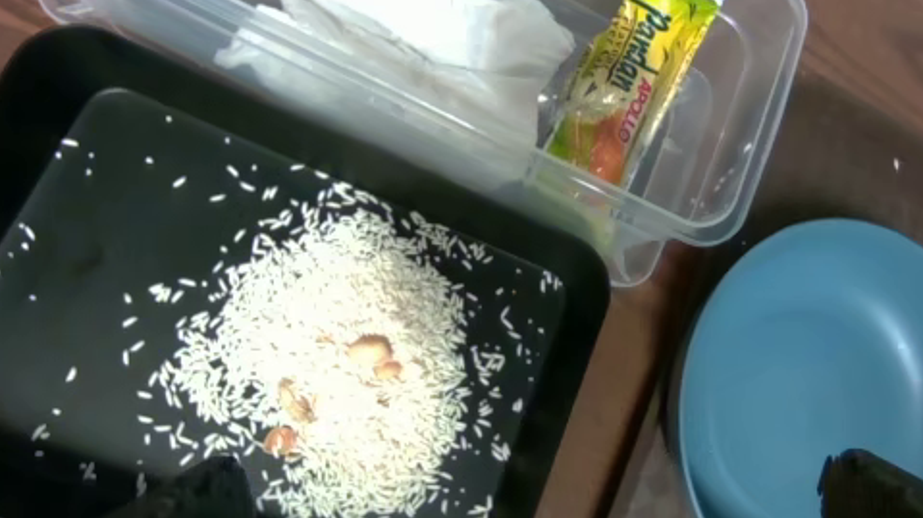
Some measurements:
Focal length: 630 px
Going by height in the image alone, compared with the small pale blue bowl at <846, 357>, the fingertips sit lower.
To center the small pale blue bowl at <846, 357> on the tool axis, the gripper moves 18.3 cm to the right and 13.5 cm down.
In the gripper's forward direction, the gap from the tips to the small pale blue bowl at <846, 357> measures 23.2 cm.
